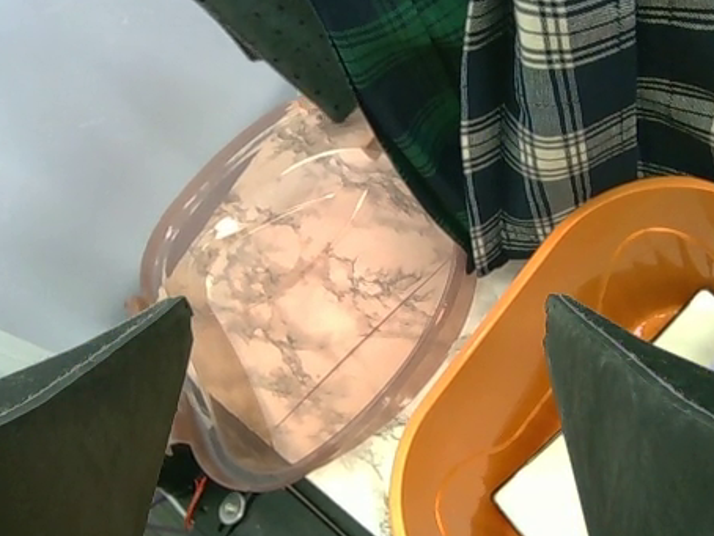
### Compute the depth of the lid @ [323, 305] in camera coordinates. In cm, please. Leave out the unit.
70

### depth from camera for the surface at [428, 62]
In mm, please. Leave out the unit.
335

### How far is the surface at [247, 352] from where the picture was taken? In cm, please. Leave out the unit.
73

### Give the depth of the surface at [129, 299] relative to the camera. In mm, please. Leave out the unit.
903

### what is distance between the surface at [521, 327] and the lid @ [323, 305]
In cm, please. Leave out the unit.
34

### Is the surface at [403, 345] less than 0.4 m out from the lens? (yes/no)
No

